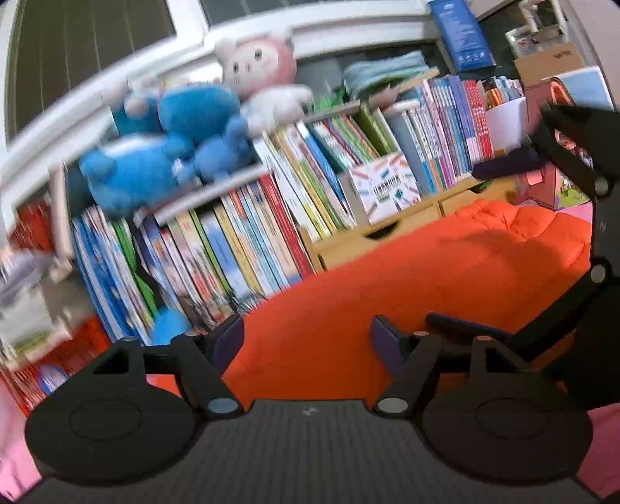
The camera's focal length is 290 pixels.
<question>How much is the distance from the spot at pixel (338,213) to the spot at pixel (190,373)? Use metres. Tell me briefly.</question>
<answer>Roughly 0.463 m.</answer>
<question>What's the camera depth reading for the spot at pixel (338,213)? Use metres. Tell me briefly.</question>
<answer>Roughly 0.516 m.</answer>
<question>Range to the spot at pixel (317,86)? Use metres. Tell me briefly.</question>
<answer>The spot at pixel (317,86) sits about 0.610 m away.</answer>
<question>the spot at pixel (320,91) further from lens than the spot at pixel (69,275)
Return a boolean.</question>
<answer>true</answer>
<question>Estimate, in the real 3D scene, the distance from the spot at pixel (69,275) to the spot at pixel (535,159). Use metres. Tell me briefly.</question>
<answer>0.581 m or so.</answer>
